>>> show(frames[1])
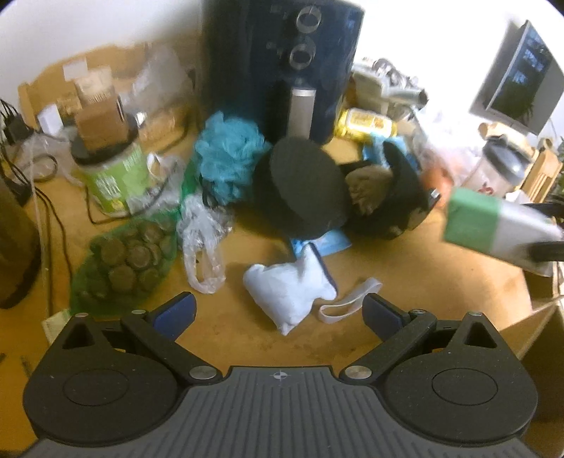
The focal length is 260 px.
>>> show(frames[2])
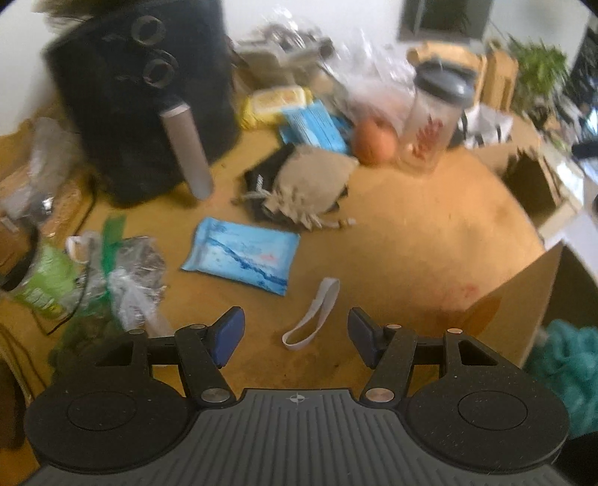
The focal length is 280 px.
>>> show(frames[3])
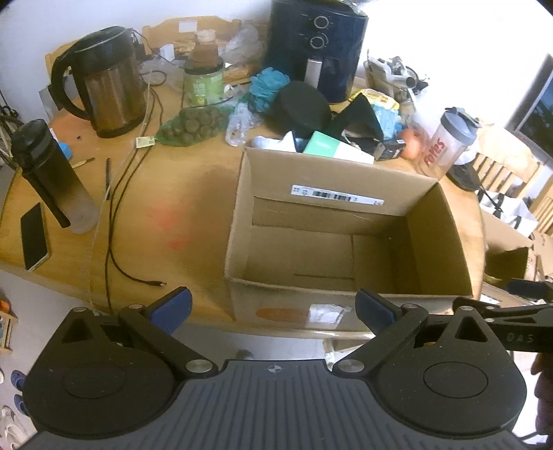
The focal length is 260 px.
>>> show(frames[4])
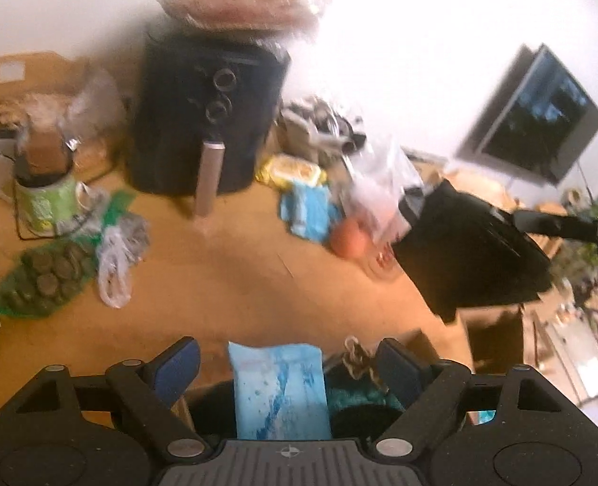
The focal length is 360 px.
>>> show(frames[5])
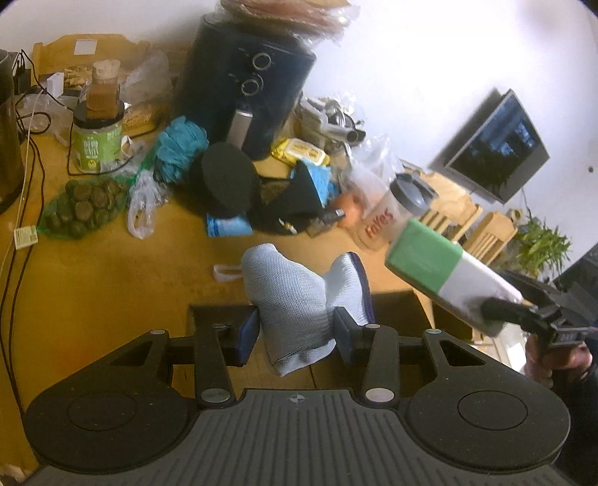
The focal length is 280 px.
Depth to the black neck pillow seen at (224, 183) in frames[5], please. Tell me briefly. It's roughly 39.3 centimeters from the lens.
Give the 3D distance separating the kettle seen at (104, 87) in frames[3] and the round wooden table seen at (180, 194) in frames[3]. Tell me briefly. My estimate is 30.8 centimeters.
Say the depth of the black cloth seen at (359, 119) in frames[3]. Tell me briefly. 42.8 centimeters from the camera.
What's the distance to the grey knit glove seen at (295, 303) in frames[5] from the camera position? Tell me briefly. About 13.2 centimeters from the camera.
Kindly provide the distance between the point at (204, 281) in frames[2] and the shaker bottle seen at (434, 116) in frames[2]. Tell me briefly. It comes to 35.4 centimeters.
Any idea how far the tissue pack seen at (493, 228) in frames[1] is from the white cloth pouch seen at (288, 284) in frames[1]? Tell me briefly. Somewhere around 20.3 centimeters.
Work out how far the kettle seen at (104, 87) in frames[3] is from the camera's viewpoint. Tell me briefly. Looks like 39.0 centimeters.
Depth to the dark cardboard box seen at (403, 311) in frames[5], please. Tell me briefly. Roughly 30.8 centimeters from the viewpoint.
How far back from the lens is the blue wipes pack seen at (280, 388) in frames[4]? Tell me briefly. 22.8 centimeters or so.
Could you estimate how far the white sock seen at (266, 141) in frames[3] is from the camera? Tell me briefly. It's 45.2 centimeters away.
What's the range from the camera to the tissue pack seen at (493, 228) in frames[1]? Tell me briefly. Maybe 17.6 centimeters.
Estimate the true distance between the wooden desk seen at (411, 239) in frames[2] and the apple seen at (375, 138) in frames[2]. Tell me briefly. Around 15.4 centimeters, point to point.
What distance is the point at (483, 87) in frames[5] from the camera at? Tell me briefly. About 85.4 centimeters.
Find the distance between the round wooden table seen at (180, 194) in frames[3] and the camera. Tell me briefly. Estimated at 42.8 centimeters.
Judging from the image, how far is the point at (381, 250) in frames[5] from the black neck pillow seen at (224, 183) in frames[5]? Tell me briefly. That's roughly 38.1 centimeters.
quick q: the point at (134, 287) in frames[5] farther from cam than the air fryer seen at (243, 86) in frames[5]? No.
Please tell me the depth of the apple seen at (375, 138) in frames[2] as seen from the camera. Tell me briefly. The apple seen at (375, 138) in frames[2] sits about 36.9 centimeters away.
